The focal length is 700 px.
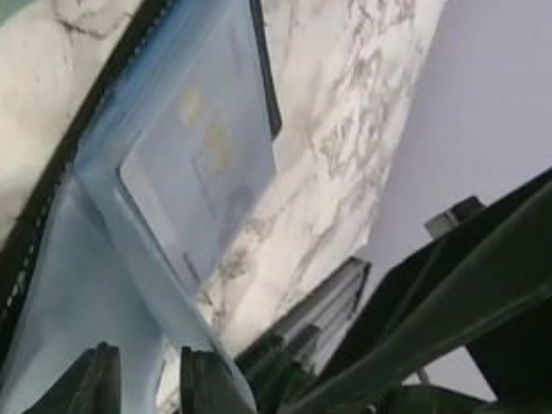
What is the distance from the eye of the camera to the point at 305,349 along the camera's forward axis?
52.3cm

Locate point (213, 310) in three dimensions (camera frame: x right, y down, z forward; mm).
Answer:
(-27, 45, 299)

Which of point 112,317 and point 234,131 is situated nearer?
point 112,317

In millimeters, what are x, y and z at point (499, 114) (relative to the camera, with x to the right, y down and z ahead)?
(211, -87, 709)

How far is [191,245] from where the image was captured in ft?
0.694

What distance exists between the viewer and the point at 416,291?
0.645 ft

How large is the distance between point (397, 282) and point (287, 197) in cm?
15.2

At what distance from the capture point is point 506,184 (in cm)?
71.5

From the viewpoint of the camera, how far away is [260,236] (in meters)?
0.334

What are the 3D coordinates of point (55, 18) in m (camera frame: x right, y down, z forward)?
(-0.043, -0.037, 0.136)

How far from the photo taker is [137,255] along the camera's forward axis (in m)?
0.174

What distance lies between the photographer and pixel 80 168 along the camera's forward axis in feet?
0.500

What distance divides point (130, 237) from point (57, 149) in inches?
1.21

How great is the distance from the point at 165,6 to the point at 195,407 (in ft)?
0.342

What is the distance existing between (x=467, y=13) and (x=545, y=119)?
0.408 ft

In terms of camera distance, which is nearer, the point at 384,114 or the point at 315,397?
the point at 315,397

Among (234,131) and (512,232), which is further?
(234,131)

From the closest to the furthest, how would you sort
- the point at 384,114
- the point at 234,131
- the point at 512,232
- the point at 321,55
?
1. the point at 512,232
2. the point at 234,131
3. the point at 321,55
4. the point at 384,114

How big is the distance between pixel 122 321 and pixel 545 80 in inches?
23.90

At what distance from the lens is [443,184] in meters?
0.731

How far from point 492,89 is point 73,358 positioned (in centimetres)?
62.0

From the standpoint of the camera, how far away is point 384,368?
0.558 feet

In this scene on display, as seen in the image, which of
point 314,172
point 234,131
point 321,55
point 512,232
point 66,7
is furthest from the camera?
point 314,172
